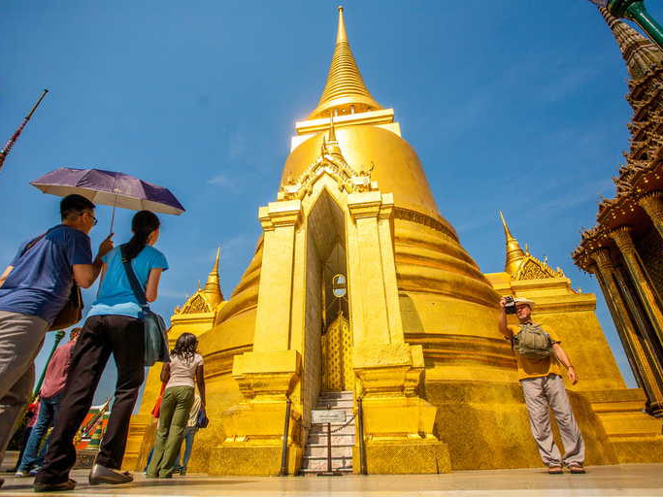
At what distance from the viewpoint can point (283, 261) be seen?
496cm

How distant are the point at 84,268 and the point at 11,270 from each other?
433 millimetres

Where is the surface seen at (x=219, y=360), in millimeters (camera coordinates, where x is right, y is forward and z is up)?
(-2046, 7285, -2053)

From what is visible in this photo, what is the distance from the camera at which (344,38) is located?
73.4ft

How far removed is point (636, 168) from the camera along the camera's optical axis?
14117mm

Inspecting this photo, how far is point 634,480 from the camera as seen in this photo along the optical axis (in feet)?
6.25

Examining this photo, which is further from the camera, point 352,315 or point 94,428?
point 94,428

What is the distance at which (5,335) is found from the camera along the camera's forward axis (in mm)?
1849

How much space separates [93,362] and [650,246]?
792 inches

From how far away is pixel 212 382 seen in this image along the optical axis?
22.9 feet

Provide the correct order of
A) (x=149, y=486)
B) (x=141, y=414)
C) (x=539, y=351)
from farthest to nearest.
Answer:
(x=141, y=414) > (x=539, y=351) > (x=149, y=486)

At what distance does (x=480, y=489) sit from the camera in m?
1.56

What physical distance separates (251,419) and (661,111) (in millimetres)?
19307

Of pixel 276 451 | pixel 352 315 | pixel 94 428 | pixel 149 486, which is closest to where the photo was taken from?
pixel 149 486

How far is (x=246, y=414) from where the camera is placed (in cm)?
402

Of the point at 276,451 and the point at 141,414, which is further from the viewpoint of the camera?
the point at 141,414

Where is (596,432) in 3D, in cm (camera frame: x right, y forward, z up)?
(400, 599, -277)

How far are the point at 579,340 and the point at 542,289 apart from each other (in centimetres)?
197

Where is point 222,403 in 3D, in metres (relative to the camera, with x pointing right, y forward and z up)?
(-1.66, 6.05, -2.36)

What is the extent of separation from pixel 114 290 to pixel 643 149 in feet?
61.2

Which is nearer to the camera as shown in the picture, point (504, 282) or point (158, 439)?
point (158, 439)

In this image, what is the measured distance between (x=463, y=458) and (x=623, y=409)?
458cm

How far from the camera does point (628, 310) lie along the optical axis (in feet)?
52.0
